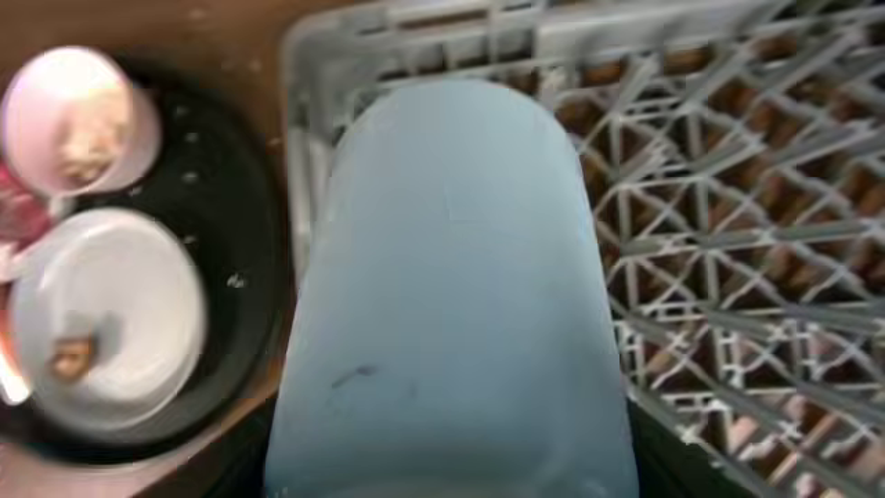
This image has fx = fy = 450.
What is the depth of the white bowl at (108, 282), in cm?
40.0
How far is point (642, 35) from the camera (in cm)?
30.9
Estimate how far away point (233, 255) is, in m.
0.39
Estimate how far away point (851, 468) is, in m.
0.31
